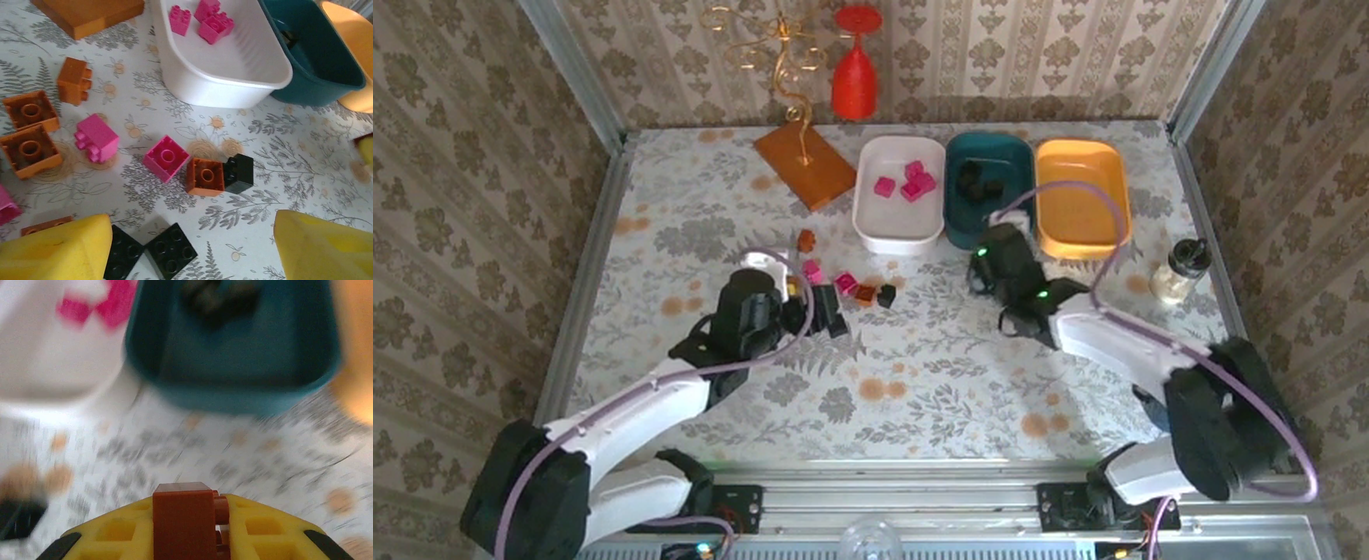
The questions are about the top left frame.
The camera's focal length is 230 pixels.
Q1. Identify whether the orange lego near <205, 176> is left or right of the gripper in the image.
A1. Right.

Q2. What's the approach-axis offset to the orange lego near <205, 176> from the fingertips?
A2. 11.8 centimetres.

